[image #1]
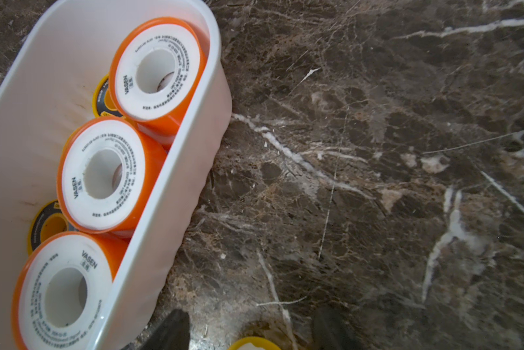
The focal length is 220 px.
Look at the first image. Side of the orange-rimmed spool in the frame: left.
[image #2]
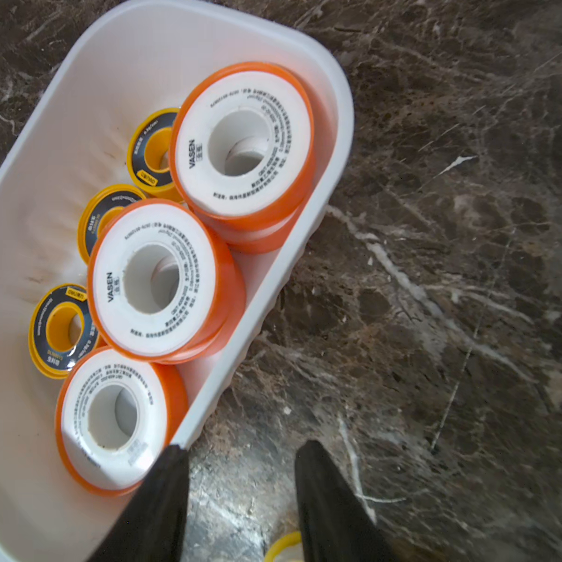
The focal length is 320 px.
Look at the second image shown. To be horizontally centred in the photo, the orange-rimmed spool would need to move right.
